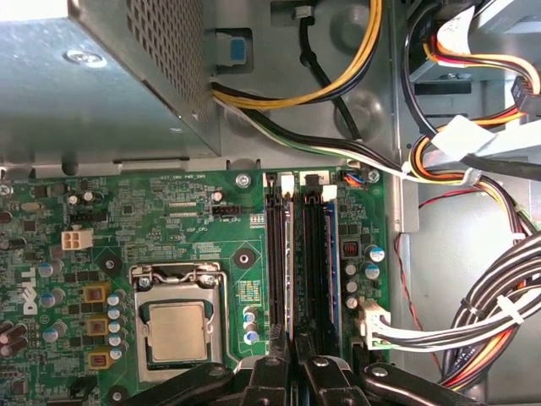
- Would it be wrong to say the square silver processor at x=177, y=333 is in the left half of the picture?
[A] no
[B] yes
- [A]
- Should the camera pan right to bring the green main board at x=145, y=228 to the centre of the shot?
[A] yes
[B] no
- [B]
